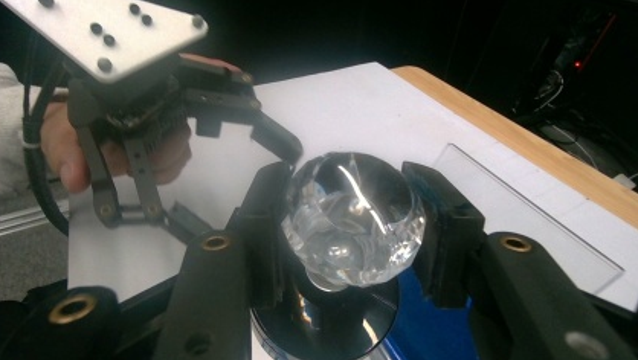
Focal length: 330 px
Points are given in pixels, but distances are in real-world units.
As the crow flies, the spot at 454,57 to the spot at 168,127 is 58.6 in.
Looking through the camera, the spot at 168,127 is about 8.4 in away.
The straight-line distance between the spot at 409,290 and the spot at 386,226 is 7.8 in.
